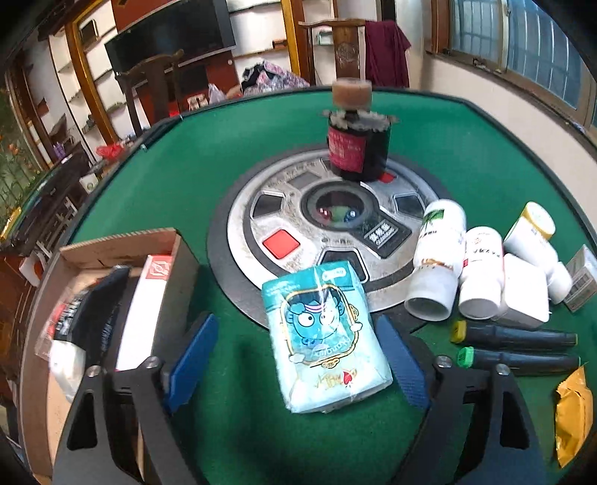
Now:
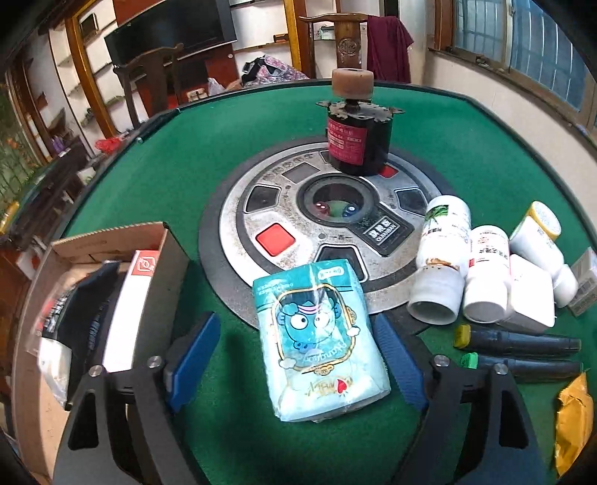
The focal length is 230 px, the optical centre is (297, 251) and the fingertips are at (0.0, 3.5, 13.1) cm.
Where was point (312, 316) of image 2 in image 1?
[318, 314]
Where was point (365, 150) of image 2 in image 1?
[364, 159]
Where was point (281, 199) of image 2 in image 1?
[286, 205]
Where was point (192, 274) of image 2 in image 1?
[202, 278]
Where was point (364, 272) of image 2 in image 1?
[365, 273]
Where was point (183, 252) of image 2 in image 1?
[194, 257]
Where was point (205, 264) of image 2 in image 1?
[215, 268]
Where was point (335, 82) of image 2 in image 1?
[335, 94]
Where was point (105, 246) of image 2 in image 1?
[115, 251]
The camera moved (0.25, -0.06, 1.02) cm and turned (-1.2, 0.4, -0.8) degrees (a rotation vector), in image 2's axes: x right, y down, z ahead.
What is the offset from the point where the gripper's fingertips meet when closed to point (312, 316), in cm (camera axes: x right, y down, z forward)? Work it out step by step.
Same point in image 1: (318, 314)
Lens distortion: small
With the camera's turn undone = (318, 314) rotated by (1.2, -0.4, 0.8) degrees = (315, 309)
Parallax in y = 309 − 316 = -7 px, too small to triangulate
Estimated depth ≈ 10.6 cm
Right of the camera = (x − centre x) × depth ÷ focal length = (312 − 297) × 10.6 ÷ 230 = 0.7 cm
Down from the camera = (y − centre y) × depth ÷ focal length = (316 − 251) × 10.6 ÷ 230 = 3.0 cm
Offset = (right, down, depth) − fingertips = (0.7, 3.0, 10.6) − (0.0, 3.5, 13.1) = (0.7, -0.5, -2.5) cm
Between the fingers? maybe
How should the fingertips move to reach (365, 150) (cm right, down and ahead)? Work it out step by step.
Same point in image 1: (364, 159)
Lens distortion: too large to triangulate
Estimated depth ≈ 17.1 cm
Right of the camera ≈ 5.6 cm
Down from the camera ≈ -8.3 cm
Offset = (right, down, depth) − fingertips = (5.6, -8.3, 17.1) − (0.0, 3.5, 13.1) = (5.6, -11.8, 4.0) cm
Between the fingers? no
